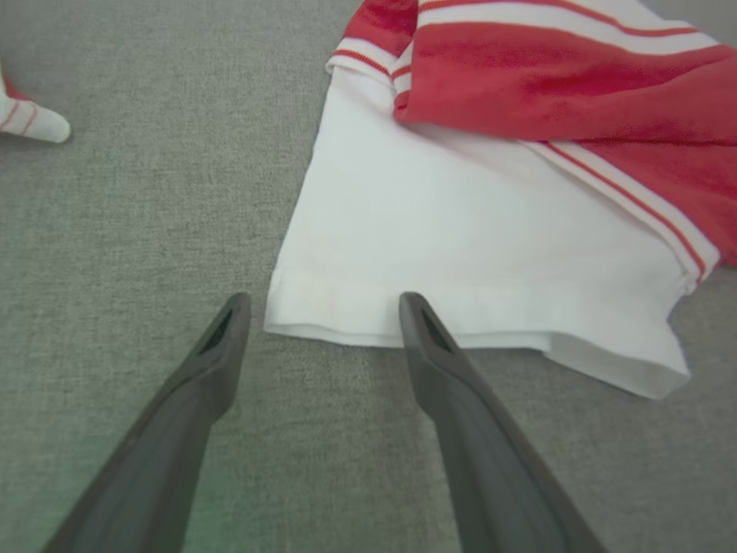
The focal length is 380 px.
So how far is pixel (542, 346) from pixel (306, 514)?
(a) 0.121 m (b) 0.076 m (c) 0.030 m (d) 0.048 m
b
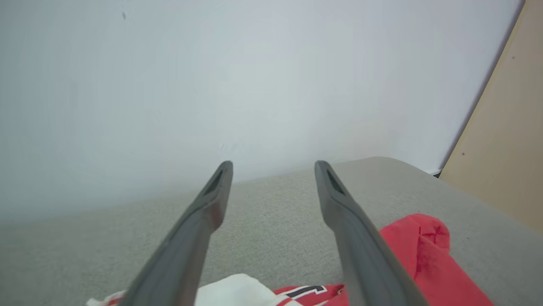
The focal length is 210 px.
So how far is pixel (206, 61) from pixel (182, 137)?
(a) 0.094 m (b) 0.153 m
b
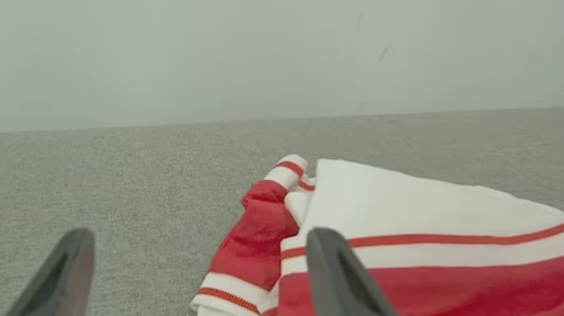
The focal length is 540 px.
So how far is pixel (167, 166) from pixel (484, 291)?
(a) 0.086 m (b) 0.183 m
b
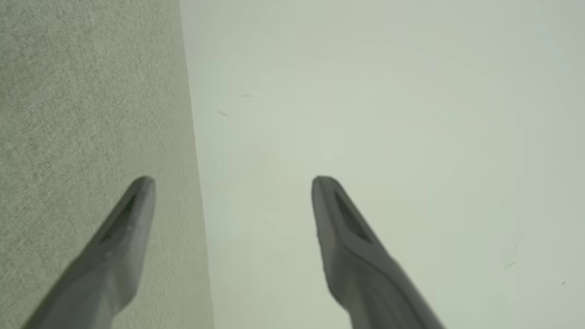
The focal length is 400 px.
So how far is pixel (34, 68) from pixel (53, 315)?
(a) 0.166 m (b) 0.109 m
b
